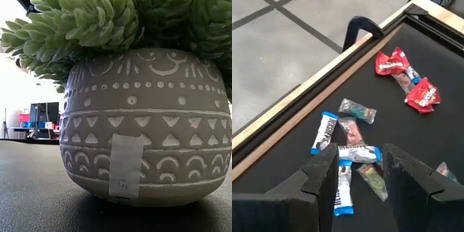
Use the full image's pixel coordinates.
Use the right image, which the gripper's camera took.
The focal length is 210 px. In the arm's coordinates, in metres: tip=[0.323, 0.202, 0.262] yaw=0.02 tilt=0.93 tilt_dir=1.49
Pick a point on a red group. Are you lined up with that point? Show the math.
Red group: pixel (423, 96)
Spot straight below the gripper: (328, 220)
Gap right in the image: about 0.204 m
Gap up in the image: about 0.254 m
Image right, in the arm's axes = (cos(yaw), sin(yaw)) = (cos(0.02), sin(0.02)) = (1.000, 0.020)
Image up, in the arm's axes = (-sin(yaw), cos(yaw)) = (-0.020, 1.000)
Move = gap right * image right + gap up * image up = 0.204 * (1.000, 0.020) + 0.254 * (-0.020, 1.000) = (0.199, 0.258) m
Target = tip + move = (0.323, 0.202) + (0.199, 0.258) = (0.522, 0.460) m
Distance to move = sqrt(0.199^2 + 0.258^2) = 0.326 m
Lined up (within 0.02 m)? 0.326 >= 0.02, so no
